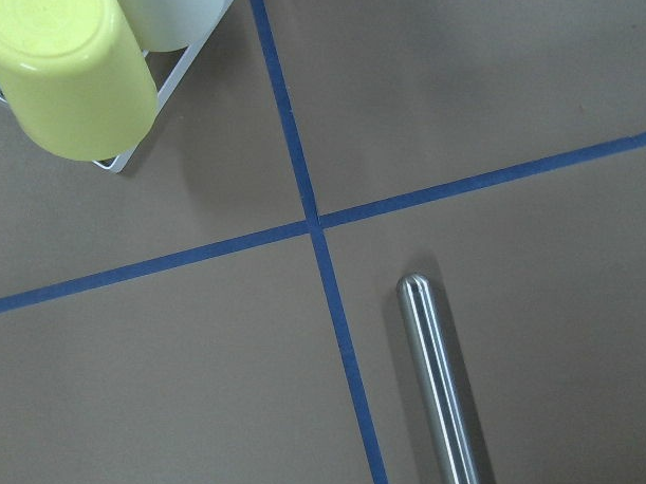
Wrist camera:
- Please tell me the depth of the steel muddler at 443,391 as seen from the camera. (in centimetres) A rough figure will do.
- 33 centimetres
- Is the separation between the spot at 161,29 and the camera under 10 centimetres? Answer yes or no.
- no
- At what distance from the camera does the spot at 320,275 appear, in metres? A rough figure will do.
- 0.35 metres
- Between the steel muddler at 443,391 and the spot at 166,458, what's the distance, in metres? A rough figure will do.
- 0.20 metres
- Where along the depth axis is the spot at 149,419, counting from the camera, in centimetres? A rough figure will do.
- 35 centimetres
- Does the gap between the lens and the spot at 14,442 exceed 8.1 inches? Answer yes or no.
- yes
